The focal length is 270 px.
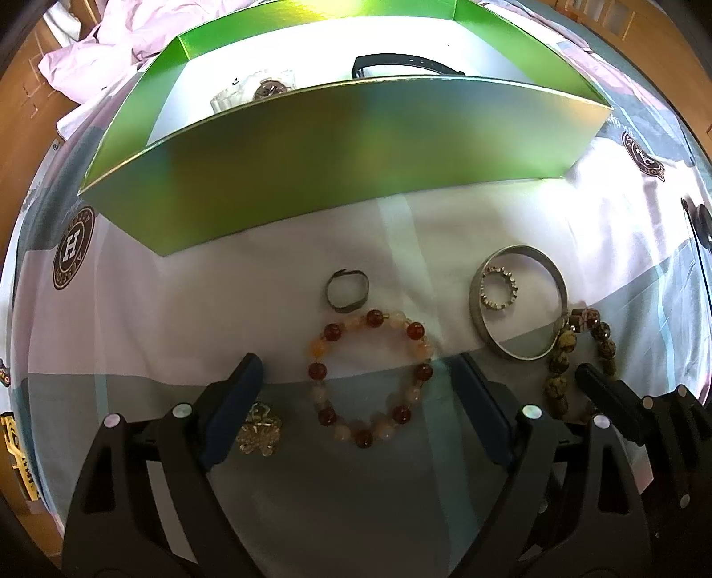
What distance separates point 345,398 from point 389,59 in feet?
0.637

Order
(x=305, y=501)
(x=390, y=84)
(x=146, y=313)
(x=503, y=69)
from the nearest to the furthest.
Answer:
(x=390, y=84) → (x=305, y=501) → (x=146, y=313) → (x=503, y=69)

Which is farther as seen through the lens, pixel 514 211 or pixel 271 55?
pixel 271 55

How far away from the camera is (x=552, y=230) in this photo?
0.130m

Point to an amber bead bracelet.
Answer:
(370, 378)

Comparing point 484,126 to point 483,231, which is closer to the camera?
point 484,126

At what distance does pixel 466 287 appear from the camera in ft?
0.402

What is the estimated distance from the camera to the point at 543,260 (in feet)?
0.409

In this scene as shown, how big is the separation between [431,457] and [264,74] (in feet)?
0.738

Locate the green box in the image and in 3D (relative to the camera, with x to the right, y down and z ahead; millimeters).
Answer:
[347, 160], at (-3, -51, 106)

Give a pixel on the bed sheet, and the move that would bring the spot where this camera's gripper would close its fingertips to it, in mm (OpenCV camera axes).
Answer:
(187, 311), offset (-87, -20, -8)

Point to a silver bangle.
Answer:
[519,307]

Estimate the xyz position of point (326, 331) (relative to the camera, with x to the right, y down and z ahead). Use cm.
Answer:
(-1.2, 2.0, 11.5)

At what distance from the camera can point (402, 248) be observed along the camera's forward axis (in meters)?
0.129

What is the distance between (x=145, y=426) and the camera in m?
0.062

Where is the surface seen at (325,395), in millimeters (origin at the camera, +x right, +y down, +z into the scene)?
(-13, 48, 110)

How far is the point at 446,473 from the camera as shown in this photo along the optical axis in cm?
9.5

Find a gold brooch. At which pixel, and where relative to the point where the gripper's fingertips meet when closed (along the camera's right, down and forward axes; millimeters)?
(259,435), offset (-41, 31, -30)

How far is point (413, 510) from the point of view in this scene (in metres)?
0.090

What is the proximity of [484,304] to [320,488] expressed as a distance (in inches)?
4.47

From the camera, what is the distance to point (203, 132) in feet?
0.234

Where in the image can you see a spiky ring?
(499, 288)

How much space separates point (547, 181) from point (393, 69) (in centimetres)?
15.7
